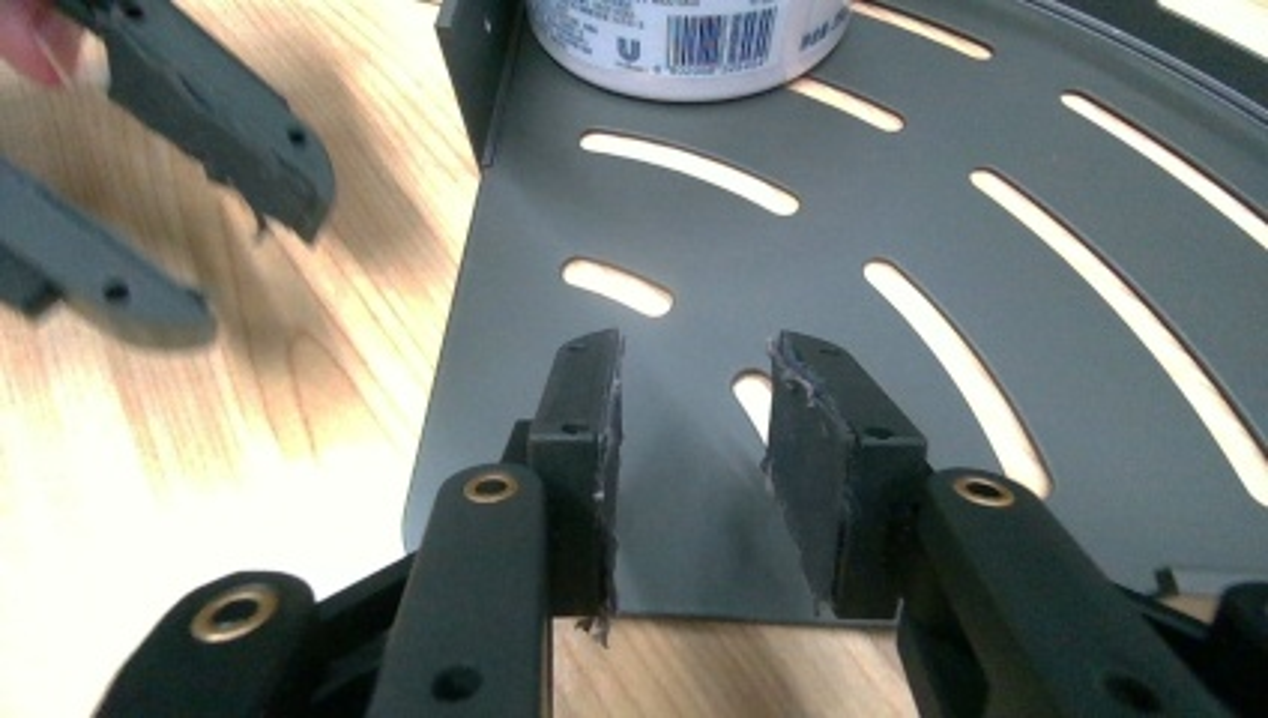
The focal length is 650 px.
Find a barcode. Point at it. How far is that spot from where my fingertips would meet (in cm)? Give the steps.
Where the fingertips would meet: at (684, 396), depth ≈ 11.2 cm
Barcode: at (716, 40), depth ≈ 14.9 cm
Forward = object depth − fingertip depth = 14.9 − 11.2 = 3.7 cm
Right of the fingertips ≈ 1.0 cm
Down from the fingertips ≈ -8.0 cm
Straight-line distance = √(forward² + right² + down²) = √(3.7² + 1.0² + (-8.0)²) = 8.9 cm
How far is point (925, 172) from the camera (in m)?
0.154
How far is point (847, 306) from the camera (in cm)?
13.6
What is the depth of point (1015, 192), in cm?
15.0
